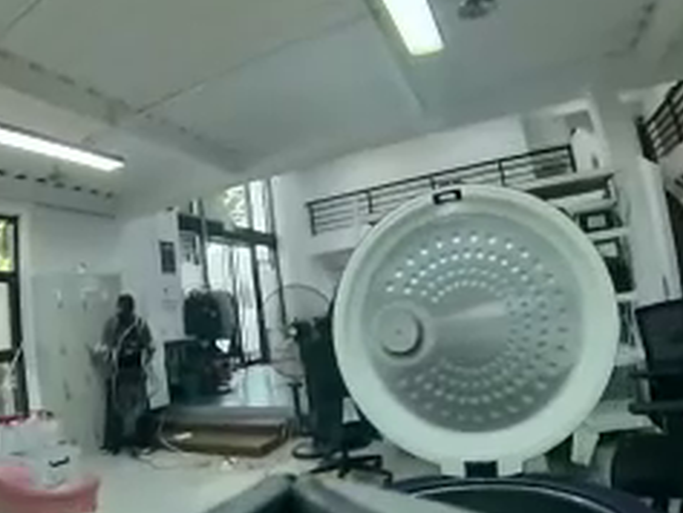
### Find the distance between the lid and the camera. Answer in a sentence.
The camera is 40.1 cm from the lid.

### Estimate the lid's real width, not how big it looks in the image. Tell me briefly.
Looks like 27.4 cm.

